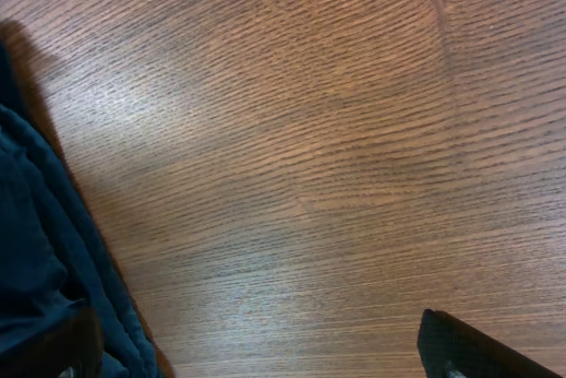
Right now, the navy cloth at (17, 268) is 0.194 m from the gripper tips.
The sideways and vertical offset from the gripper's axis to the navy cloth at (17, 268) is 0.153 m left and 0.058 m down.
